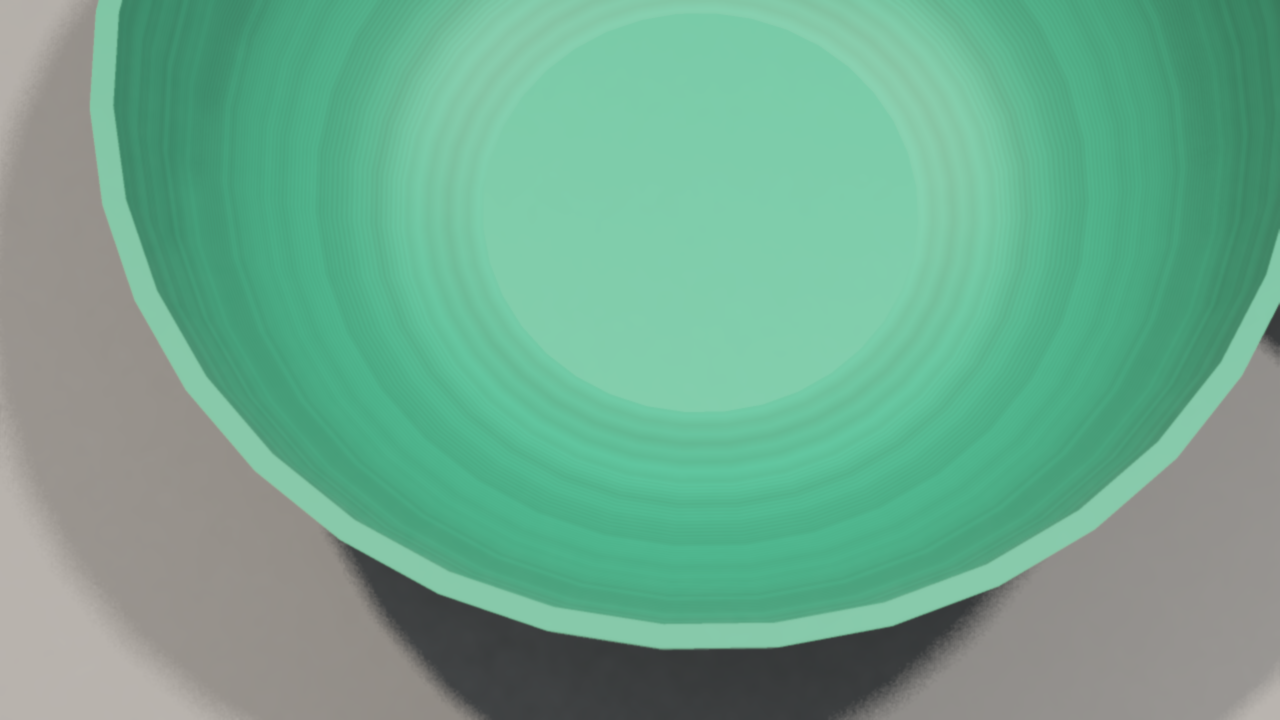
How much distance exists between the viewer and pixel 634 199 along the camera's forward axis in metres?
0.400

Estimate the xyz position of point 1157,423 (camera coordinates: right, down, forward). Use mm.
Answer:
(65, 8, 343)

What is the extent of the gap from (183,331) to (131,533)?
56mm

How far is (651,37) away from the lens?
16.11 inches

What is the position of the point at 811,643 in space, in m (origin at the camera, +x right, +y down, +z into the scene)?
(0.024, 0.040, 0.381)

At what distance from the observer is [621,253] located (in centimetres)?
39.7

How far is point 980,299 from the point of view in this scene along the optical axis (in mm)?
392

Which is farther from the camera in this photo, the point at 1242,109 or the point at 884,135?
the point at 884,135

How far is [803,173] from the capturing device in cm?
40.1

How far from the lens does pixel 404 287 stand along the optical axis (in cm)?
39.2

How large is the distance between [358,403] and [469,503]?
2.1 centimetres

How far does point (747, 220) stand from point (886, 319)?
0.083 ft

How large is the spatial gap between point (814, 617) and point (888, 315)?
0.257ft

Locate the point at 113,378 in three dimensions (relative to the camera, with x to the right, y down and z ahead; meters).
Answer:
(-0.076, 0.003, 0.395)

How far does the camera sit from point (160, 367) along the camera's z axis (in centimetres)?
39.6

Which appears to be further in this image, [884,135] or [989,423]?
[884,135]

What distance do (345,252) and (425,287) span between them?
0.013m

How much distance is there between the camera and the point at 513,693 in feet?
1.241

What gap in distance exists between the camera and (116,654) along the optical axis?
381 mm

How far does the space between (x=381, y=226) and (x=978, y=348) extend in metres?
0.087

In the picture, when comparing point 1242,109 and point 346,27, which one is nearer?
point 1242,109
